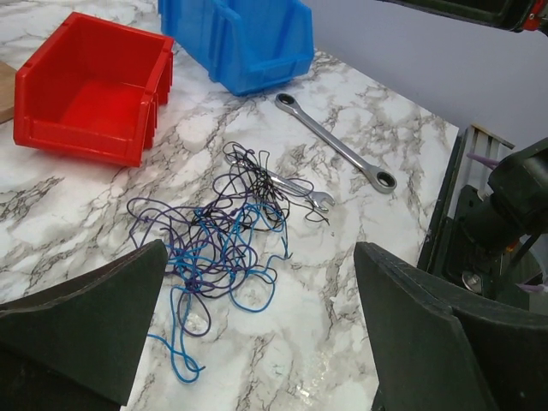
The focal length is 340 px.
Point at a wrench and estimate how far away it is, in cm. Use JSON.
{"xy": [381, 179], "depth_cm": 48.7}
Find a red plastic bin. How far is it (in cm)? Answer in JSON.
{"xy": [92, 89], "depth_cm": 43.1}
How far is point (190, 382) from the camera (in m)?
0.268
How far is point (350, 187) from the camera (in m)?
0.459
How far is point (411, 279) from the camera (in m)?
0.099
